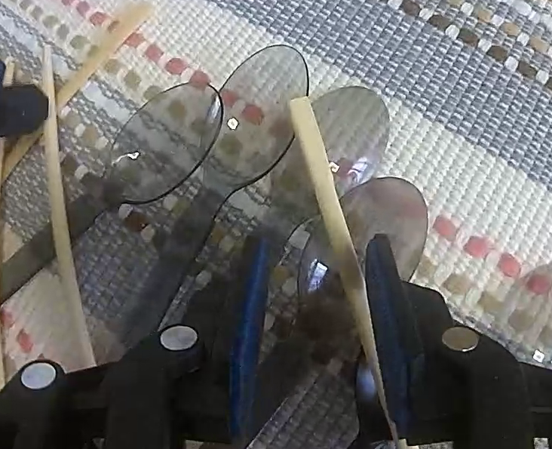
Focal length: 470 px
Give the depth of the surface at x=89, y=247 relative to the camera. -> Maybe 16.7 cm.
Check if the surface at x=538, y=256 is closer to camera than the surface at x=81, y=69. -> yes
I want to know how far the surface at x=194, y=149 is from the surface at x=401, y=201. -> Estimated: 7.5 cm.
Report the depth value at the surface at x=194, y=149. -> Looks like 16.6 cm.
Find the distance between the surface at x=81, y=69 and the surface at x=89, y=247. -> It's about 7.6 cm.
